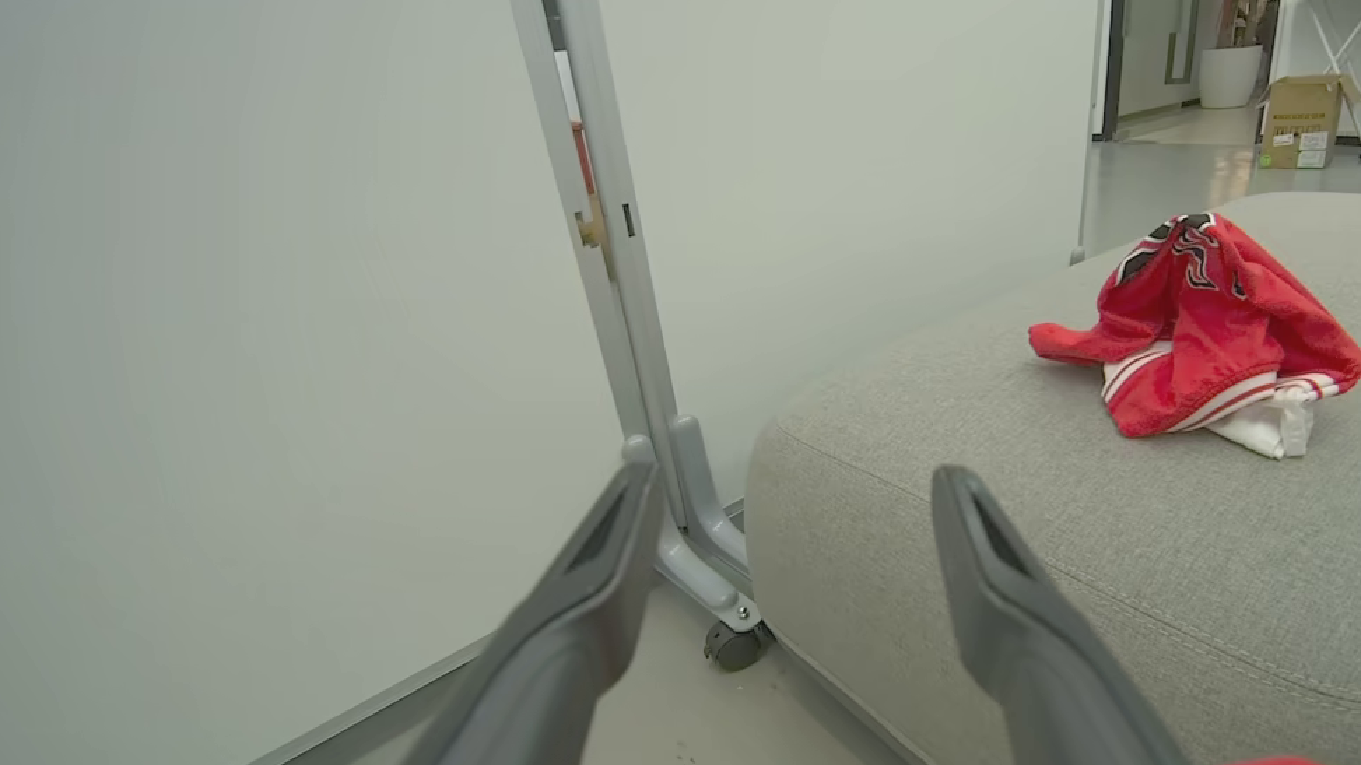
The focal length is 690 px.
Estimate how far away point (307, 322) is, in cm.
57.9
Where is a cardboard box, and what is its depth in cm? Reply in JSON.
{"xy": [1308, 97], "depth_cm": 263.9}
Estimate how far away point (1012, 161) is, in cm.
112.9
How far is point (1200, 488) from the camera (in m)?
0.411
